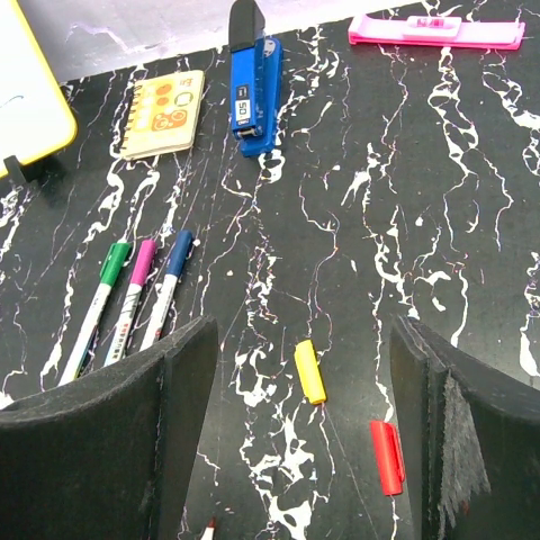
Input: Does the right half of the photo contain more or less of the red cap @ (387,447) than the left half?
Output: more
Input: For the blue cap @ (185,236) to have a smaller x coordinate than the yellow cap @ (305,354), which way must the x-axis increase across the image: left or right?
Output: right
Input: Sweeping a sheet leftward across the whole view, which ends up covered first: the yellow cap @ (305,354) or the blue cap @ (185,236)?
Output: the yellow cap
